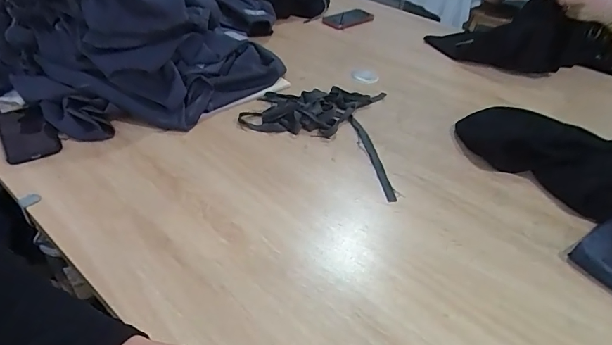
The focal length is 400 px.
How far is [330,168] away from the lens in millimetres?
668

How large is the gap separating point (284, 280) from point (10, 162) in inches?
18.90

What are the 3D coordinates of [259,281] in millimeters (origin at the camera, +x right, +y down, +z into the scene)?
(-56, 132, 483)

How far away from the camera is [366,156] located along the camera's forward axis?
696 millimetres

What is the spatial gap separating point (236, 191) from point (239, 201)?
0.081ft

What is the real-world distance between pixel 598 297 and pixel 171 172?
60.7cm

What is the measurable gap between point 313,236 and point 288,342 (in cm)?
15.8

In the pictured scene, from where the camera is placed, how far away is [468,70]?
1.006 metres

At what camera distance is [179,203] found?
0.575 meters

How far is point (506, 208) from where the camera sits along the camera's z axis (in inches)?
24.24

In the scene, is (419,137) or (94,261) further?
(419,137)

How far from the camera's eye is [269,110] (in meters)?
0.774

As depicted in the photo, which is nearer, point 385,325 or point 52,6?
point 385,325

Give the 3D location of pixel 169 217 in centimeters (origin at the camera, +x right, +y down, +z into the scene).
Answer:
(-18.7, 6.1, 55.3)

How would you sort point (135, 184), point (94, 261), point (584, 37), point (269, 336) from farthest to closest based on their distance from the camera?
point (584, 37), point (135, 184), point (94, 261), point (269, 336)

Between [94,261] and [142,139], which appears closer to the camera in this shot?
[94,261]

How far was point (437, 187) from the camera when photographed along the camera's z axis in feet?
2.081

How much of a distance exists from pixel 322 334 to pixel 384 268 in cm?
12.2

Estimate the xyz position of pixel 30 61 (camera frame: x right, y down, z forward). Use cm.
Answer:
(-50.3, -20.2, 73.3)

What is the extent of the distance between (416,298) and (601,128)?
696mm

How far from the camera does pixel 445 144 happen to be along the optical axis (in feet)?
2.382

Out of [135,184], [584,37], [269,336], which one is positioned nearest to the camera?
[269,336]

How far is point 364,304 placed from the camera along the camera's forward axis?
0.468 metres
